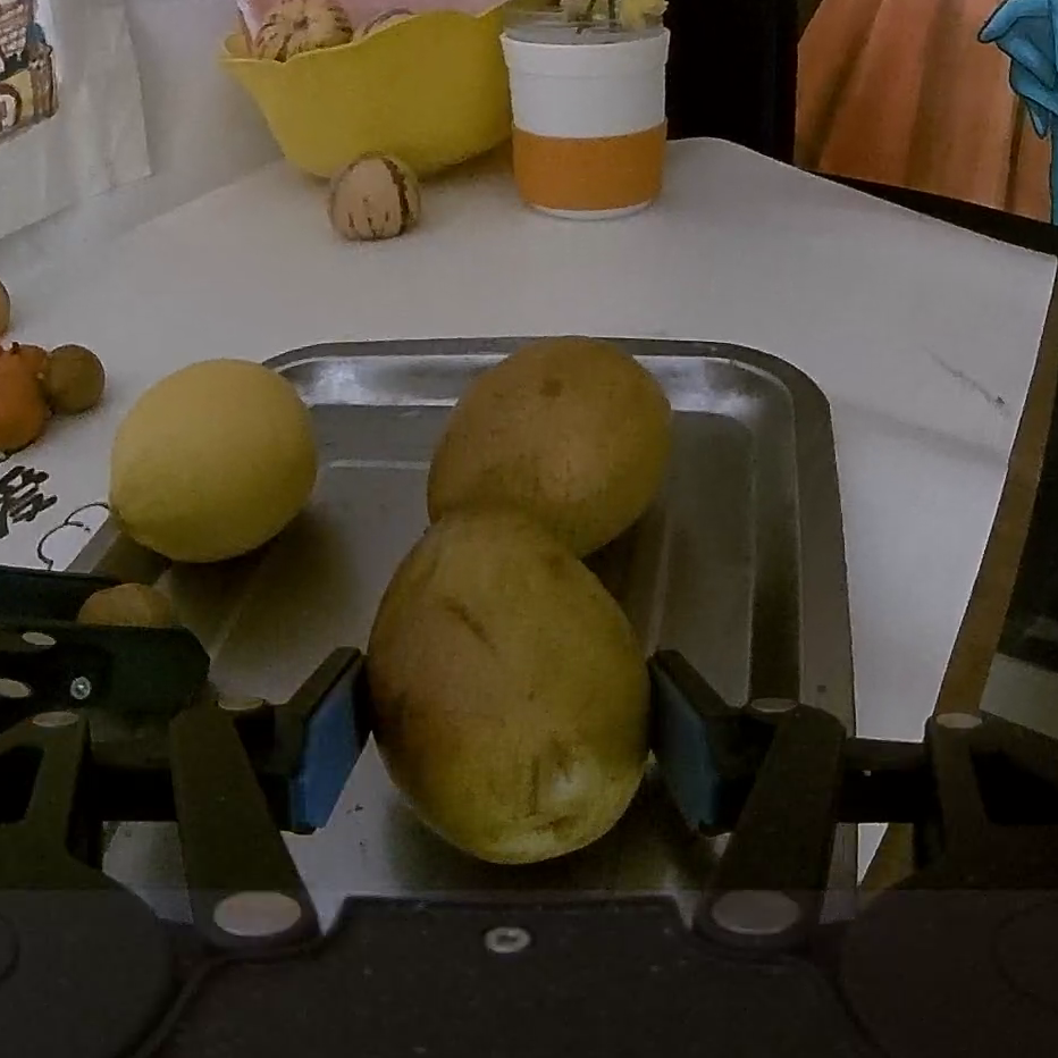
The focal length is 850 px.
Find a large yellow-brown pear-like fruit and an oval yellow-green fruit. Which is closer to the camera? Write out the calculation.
Large yellow-brown pear-like fruit: pixel (564, 433), depth ≈ 18.7 cm
Oval yellow-green fruit: pixel (217, 447), depth ≈ 20.9 cm
Depths: 18.7 < 20.9
Closer to the camera: large yellow-brown pear-like fruit
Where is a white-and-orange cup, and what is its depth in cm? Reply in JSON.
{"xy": [589, 94], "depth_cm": 37.0}
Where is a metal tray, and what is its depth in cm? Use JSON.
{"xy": [728, 576], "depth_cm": 20.5}
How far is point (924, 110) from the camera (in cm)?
61.1
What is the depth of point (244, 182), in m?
0.517
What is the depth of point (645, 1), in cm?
28.6
